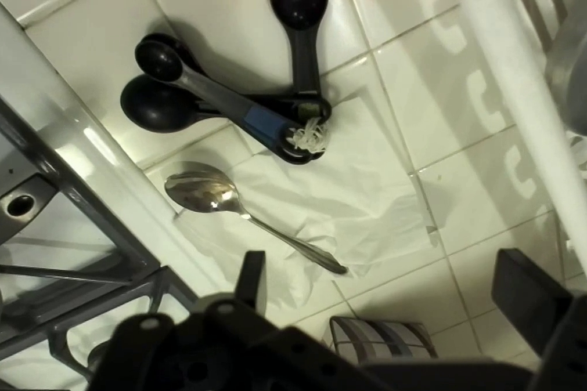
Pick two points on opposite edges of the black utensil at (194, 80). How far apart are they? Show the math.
True span ≈ 11.2 cm
Edge pixels: (137, 45), (286, 138)
Span in pixels = sqrt((286 - 137)^2 + (138 - 45)^2) = 176 px
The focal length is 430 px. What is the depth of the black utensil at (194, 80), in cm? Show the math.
Depth = focal length * true span / span in pixels = 430 * 11.2 / 176 = 27.4 cm
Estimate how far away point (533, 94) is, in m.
0.209
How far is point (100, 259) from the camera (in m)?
0.418
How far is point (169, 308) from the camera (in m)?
0.439
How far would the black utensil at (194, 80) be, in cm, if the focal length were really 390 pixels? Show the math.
Depth = focal length * true span / span in pixels = 390 * 11.2 / 176 = 24.8 cm
